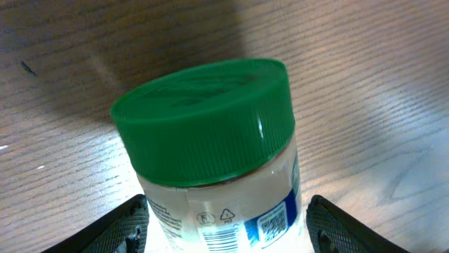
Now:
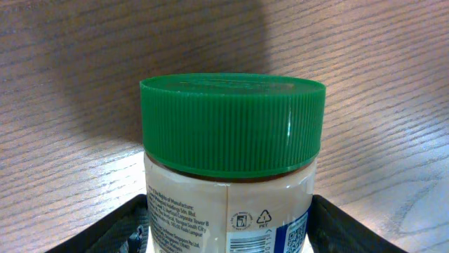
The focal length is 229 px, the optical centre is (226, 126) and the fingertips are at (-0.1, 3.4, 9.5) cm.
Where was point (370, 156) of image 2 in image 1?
[375, 132]
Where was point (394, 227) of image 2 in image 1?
[389, 193]
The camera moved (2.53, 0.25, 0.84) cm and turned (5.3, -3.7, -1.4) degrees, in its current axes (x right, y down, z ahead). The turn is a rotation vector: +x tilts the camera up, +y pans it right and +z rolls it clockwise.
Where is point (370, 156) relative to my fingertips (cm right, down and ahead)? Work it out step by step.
Match in image 1: (375, 132)
Lens distortion: small
Corrected for the turn = (375, 132) rotated by (-5.3, 3.7, 1.4) degrees = (398, 158)
Disparity in x = 398 - 370 = 28 px
Pixels from centre = 398 - 226 = 172 px
Depth = (focal length × move right - pixels from centre × move ahead) / disparity = (229 × 2.53 - 172 × 0.84) / 28 = (579.37 - 144.48) / 28 = 434.89 / 28 = 15.5 cm
Right of the camera = (x - centre x) × depth / focal length = (370 - 226) × 15.5 / 229 = 9.7 cm
Down from the camera = (y - centre y) × depth / focal length = (156 - 126) × 15.5 / 229 = 2.0 cm
From the fingertips = (right, down, depth) - fingertips = (9.7, 2.0, 15.5) - (-0.1, 3.4, 9.5) = (9.8, -1.4, 6.0) cm
Between the fingers? no
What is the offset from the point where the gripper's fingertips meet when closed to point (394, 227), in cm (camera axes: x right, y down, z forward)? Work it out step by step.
Match in image 1: (389, 193)
Lens distortion: small
Corrected for the turn = (389, 193) rotated by (-5.3, 3.7, 1.4) degrees = (416, 225)
Disparity in x = 416 - 394 = 22 px
Pixels from centre = 416 - 226 = 190 px
Depth = (focal length × move right - pixels from centre × move ahead) / disparity = (229 × 2.53 - 190 × 0.84) / 22 = (579.37 - 159.6) / 22 = 419.77 / 22 = 19.1 cm
Right of the camera ≈ 14.3 cm
Down from the camera ≈ 8.5 cm
From the fingertips = (right, down, depth) - fingertips = (14.3, 8.5, 19.1) - (-0.1, 3.4, 9.5) = (14.4, 5.1, 9.6) cm
Between the fingers? no
